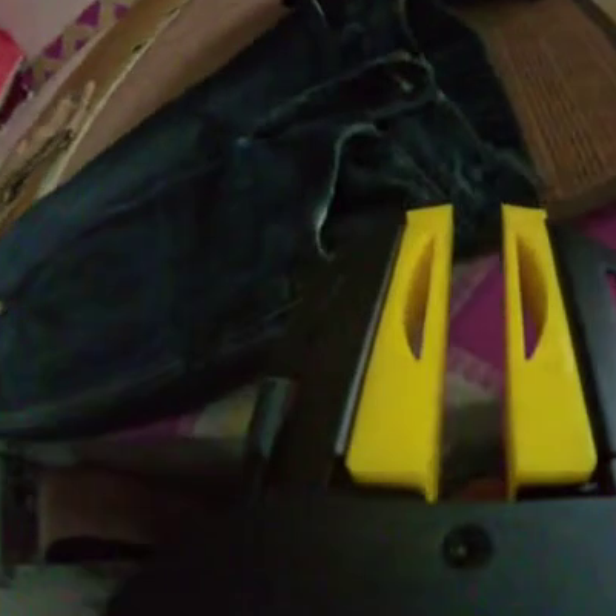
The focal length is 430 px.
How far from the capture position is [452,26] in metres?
0.366

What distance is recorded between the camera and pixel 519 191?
255mm

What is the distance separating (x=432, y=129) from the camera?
1.011 feet

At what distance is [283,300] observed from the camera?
31.9 centimetres

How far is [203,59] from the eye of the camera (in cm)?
79.3

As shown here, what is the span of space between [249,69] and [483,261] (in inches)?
18.74

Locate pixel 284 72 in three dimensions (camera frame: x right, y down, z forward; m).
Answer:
(-0.045, -0.284, 0.504)

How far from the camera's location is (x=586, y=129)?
0.810 feet

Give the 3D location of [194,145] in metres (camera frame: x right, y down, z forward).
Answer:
(-0.163, -0.206, 0.572)

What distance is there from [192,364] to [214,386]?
0.024 meters

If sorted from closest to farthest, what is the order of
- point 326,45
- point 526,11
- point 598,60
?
point 598,60, point 526,11, point 326,45

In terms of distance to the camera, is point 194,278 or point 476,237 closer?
point 476,237

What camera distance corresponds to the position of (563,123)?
261 millimetres

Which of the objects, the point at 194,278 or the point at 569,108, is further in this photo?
the point at 194,278

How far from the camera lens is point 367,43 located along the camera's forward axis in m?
0.424

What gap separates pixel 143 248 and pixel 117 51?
56.55 inches

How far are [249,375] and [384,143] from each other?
20.1 centimetres

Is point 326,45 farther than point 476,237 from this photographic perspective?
Yes

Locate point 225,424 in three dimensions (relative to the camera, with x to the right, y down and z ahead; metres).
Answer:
(-0.069, 0.092, 0.358)

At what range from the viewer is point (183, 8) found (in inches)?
49.81

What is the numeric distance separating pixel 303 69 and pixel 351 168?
0.769 feet

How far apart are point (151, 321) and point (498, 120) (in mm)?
363

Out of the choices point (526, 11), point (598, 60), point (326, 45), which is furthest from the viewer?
point (326, 45)
